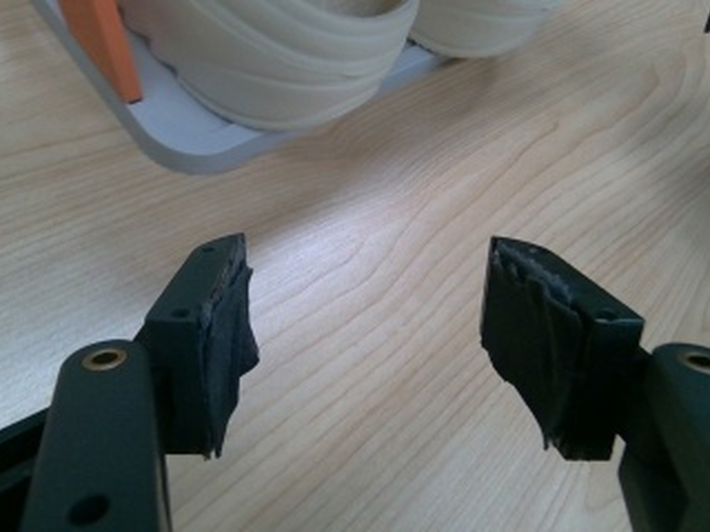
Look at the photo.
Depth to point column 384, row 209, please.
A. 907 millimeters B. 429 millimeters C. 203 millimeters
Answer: C. 203 millimeters
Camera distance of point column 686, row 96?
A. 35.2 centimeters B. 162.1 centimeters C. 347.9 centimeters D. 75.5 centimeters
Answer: A. 35.2 centimeters
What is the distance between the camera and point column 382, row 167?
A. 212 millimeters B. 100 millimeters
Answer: A. 212 millimeters
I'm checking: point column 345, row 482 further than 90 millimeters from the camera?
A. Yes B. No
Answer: A. Yes
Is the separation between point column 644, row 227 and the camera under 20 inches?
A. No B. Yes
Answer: B. Yes
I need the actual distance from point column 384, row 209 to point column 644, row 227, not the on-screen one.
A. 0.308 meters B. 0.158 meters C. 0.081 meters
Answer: B. 0.158 meters
